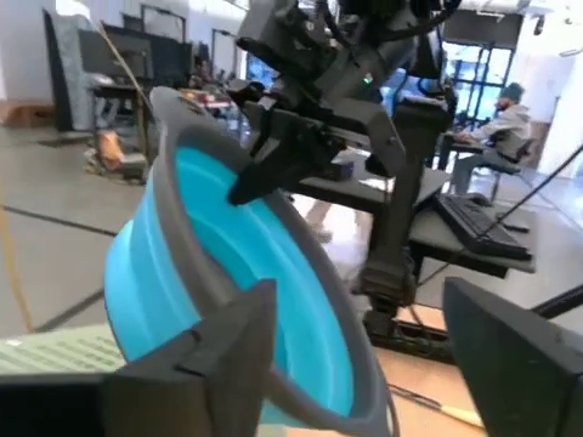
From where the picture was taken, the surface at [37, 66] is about 576.4 cm away.
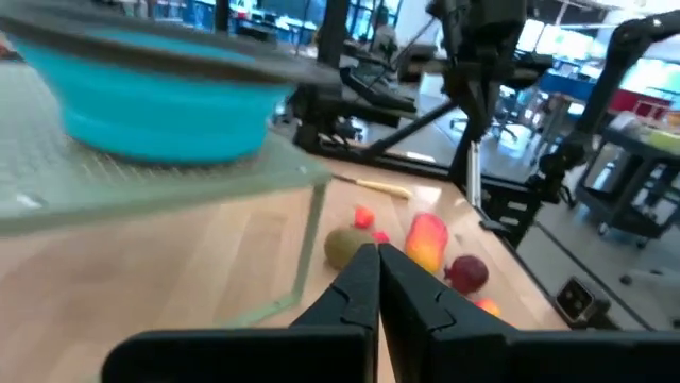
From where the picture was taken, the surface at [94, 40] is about 16.1 cm away.
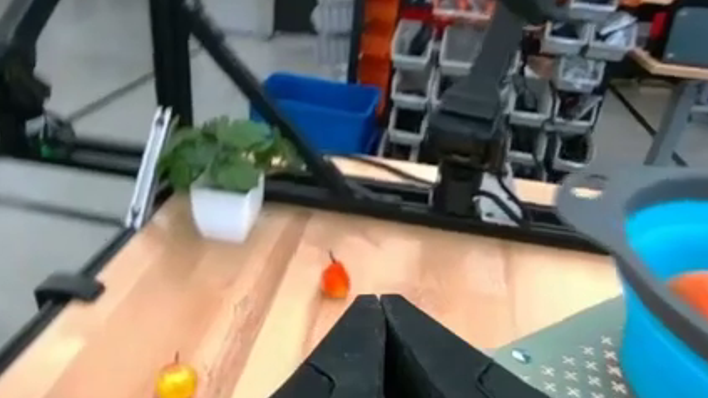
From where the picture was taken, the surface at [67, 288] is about 49.9 cm away.
